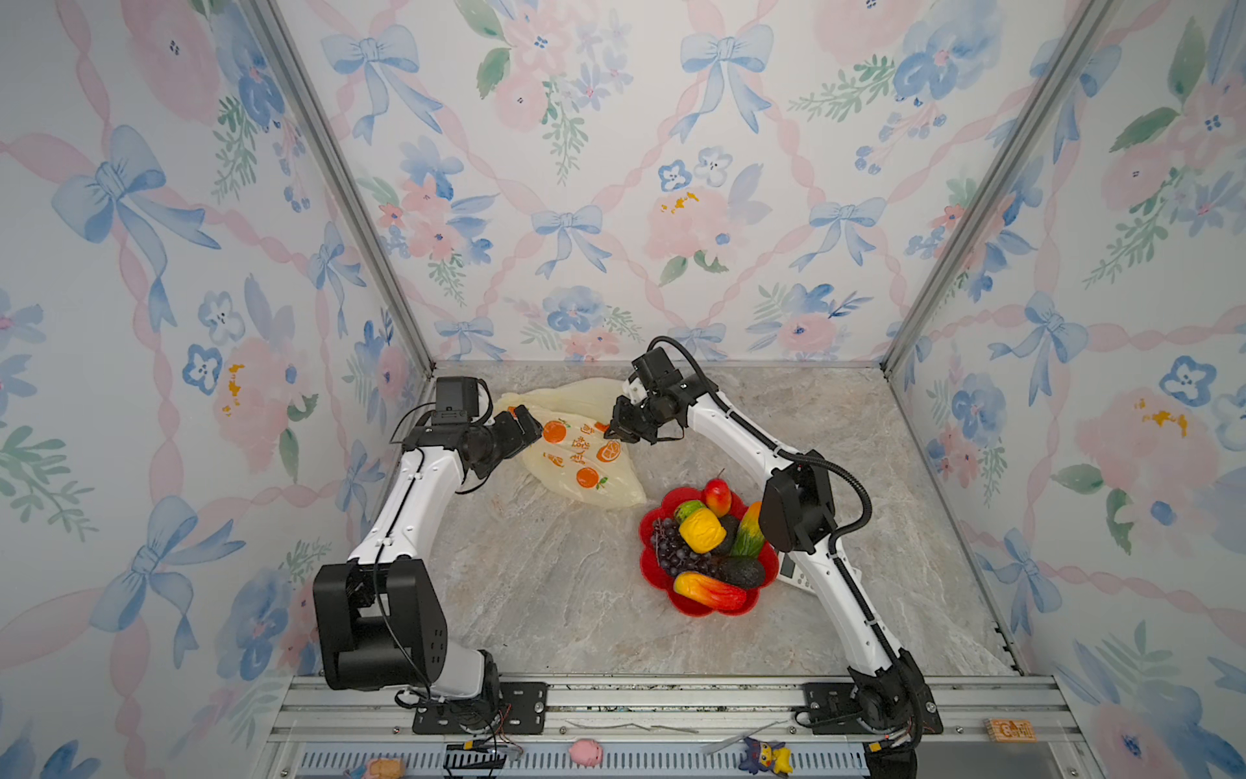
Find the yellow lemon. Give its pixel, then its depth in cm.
(703, 531), 83.3 cm
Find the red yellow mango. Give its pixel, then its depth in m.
(702, 588), 0.810 m
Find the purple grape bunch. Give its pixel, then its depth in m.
(672, 551), 0.883 m
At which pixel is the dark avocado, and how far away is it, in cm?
(745, 570), 82.9 cm
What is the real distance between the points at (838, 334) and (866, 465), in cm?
35.5
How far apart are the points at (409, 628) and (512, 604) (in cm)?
45.5
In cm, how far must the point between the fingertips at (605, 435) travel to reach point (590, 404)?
9.6
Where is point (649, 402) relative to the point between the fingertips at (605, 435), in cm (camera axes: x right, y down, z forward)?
8.6, -6.4, -12.1
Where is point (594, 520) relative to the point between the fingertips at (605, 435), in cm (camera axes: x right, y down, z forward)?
-2.2, 16.9, -3.2
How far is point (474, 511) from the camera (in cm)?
98.2
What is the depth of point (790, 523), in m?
0.65
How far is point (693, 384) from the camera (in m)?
0.79
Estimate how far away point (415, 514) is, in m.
0.50
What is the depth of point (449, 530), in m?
0.95
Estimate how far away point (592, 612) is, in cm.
85.3
